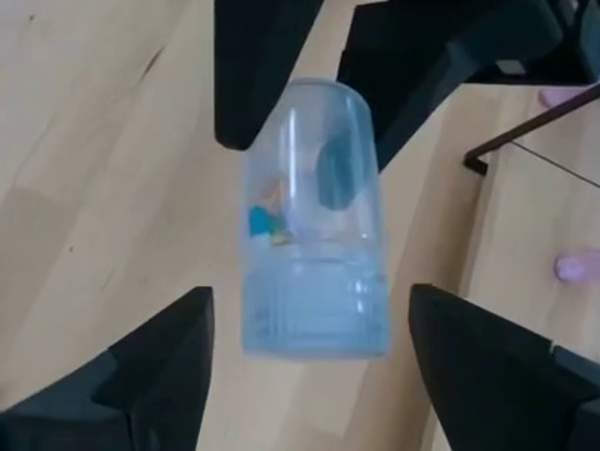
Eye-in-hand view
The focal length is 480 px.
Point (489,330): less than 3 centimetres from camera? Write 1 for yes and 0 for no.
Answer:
0
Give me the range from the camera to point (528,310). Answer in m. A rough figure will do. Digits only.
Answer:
0.37
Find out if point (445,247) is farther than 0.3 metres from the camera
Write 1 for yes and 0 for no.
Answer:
1
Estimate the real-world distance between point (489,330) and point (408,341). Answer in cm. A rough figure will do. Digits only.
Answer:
31
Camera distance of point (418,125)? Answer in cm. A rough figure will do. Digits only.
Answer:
14
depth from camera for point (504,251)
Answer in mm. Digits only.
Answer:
371
